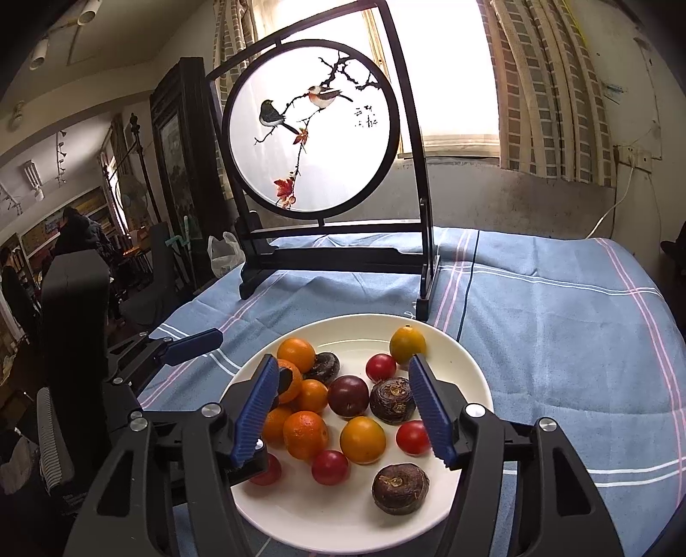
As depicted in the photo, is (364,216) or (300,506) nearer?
(300,506)

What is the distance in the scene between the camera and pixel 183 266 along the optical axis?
183.3 cm

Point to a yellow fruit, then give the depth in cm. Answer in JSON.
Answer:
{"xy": [362, 439], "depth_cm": 17.8}

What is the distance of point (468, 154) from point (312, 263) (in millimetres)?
768

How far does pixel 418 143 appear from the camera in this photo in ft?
0.94

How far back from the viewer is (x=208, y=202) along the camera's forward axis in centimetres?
137.9

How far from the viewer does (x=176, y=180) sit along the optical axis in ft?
4.59

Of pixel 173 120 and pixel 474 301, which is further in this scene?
pixel 173 120

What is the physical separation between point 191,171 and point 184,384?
4.798 ft

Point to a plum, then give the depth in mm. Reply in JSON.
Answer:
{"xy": [348, 395], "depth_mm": 218}

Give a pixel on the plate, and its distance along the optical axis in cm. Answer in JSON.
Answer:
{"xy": [322, 514], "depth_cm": 15.0}

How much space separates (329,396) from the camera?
0.746 ft

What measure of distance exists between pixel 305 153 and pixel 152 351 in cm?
34.0

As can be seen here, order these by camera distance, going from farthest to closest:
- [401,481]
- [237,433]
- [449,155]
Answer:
[449,155]
[401,481]
[237,433]

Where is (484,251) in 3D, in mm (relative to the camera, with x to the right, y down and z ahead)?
(262, -75, 444)

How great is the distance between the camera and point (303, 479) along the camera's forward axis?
7.14 inches

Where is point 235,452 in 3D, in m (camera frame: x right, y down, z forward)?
(-0.032, 0.047, 0.062)

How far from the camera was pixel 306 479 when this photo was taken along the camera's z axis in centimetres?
18.1

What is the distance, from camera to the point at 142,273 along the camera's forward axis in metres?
2.89

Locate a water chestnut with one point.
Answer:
(392, 399)

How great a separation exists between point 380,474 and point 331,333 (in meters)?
0.18
